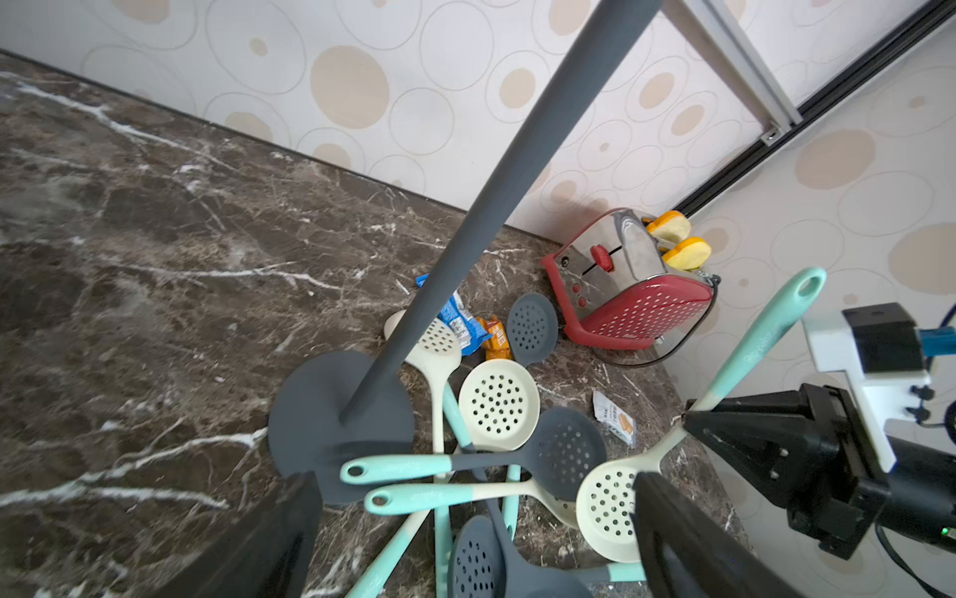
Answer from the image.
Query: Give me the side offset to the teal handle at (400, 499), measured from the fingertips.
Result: left: 6.2 cm
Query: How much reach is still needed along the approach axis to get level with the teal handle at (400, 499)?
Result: around 11.8 cm
